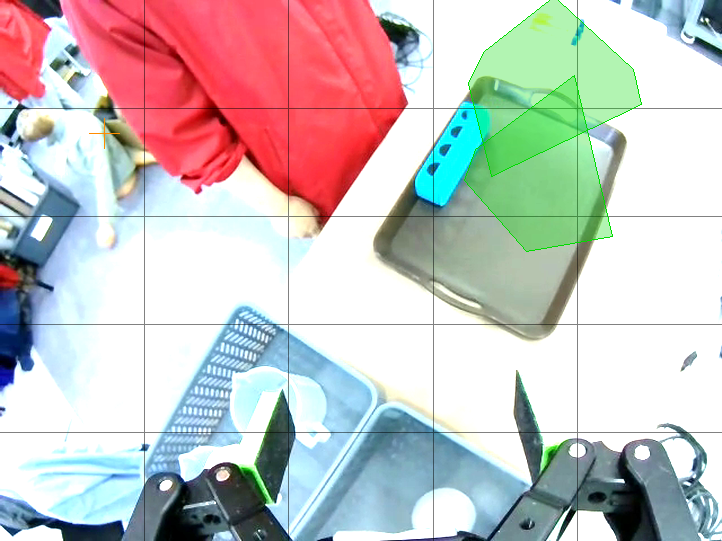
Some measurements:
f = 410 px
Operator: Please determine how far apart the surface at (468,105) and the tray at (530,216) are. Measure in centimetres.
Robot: Around 19.9 cm.
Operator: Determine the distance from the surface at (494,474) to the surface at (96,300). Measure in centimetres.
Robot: approx 219.8 cm
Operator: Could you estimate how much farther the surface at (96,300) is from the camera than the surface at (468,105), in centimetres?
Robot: Estimated 133.2 cm.
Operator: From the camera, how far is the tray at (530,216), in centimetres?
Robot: About 58.0 cm from the camera.
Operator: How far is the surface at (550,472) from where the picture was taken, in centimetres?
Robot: Maybe 7.8 cm.
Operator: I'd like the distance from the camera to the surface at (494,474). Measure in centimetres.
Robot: About 48.3 cm.
